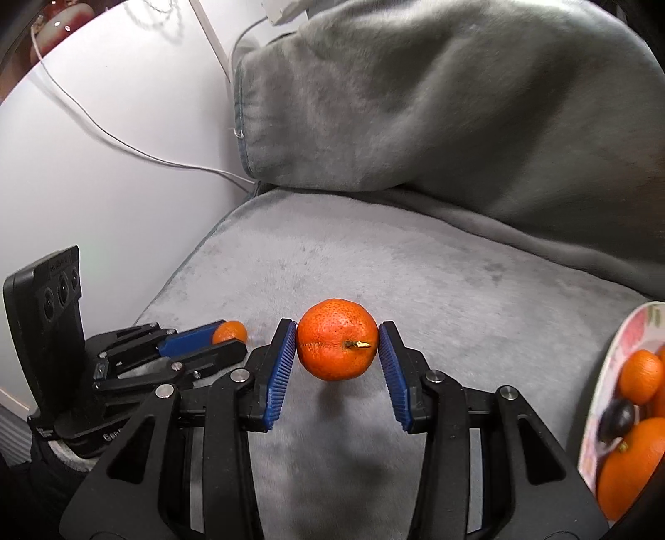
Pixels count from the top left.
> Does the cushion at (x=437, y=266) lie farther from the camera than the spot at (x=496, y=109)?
yes
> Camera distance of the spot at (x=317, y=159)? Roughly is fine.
Roughly 27 cm from the viewpoint.
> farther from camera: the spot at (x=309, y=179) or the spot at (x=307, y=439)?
The spot at (x=309, y=179), by depth.
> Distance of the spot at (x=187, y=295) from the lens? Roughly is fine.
27 cm.
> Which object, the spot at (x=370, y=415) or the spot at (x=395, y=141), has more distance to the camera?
Probably the spot at (x=395, y=141).
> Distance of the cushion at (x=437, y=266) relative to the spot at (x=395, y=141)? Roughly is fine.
approx 11 cm
